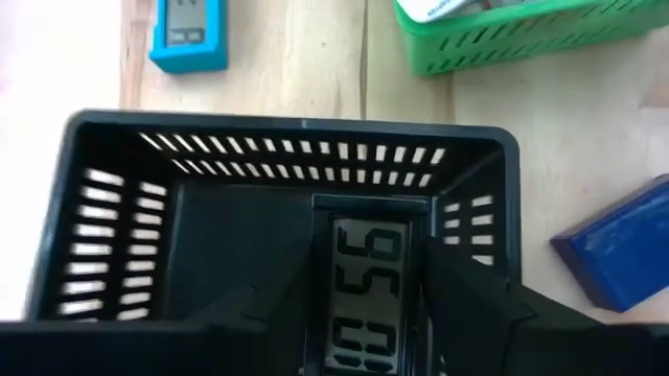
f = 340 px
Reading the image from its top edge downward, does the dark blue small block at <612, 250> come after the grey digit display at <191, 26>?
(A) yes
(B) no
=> A
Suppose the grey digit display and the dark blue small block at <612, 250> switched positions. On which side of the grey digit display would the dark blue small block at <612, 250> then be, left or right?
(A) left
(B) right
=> A
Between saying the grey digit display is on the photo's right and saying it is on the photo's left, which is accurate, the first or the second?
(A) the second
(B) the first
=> A
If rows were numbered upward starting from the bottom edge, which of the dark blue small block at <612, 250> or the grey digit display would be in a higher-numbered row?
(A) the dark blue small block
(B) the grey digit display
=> B
